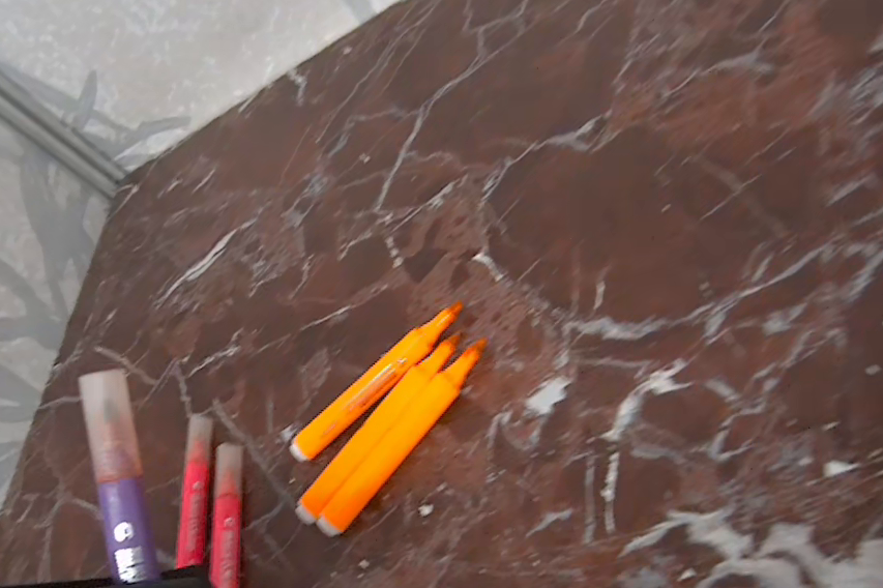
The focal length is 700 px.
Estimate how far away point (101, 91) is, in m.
0.753
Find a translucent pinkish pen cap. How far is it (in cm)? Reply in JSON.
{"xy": [108, 404], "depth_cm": 24.4}
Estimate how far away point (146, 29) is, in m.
0.679
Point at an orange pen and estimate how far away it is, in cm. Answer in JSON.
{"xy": [418, 417], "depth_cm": 35.6}
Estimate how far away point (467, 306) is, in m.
0.383
